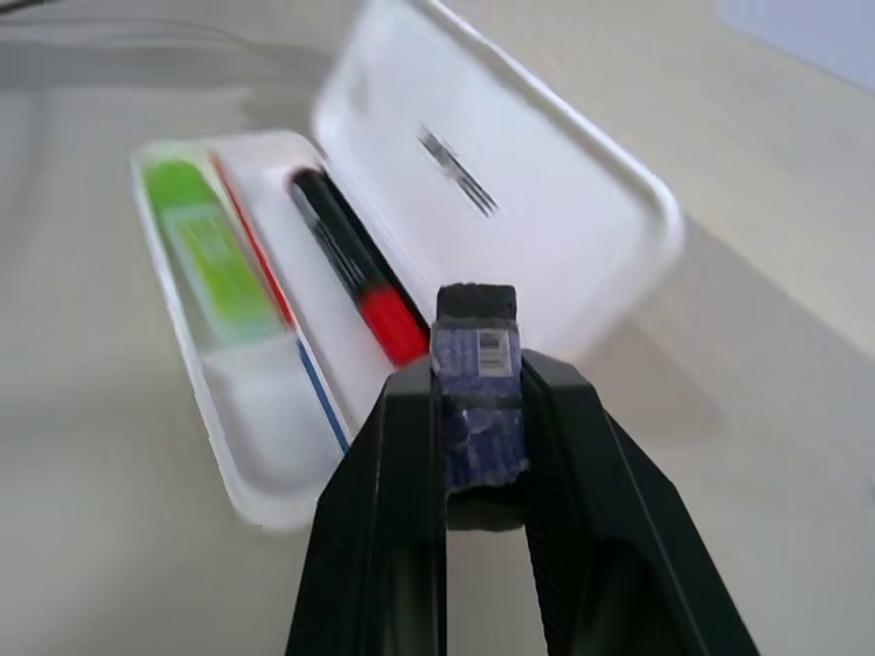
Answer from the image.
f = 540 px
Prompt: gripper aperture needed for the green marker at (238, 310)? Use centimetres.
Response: Roughly 2.5 centimetres.

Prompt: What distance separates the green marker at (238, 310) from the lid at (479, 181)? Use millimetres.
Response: Just about 110 millimetres.

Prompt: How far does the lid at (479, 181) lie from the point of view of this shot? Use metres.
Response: The lid at (479, 181) sits about 0.219 metres away.

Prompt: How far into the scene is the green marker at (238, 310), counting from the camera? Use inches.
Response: The camera is 8.4 inches from the green marker at (238, 310).

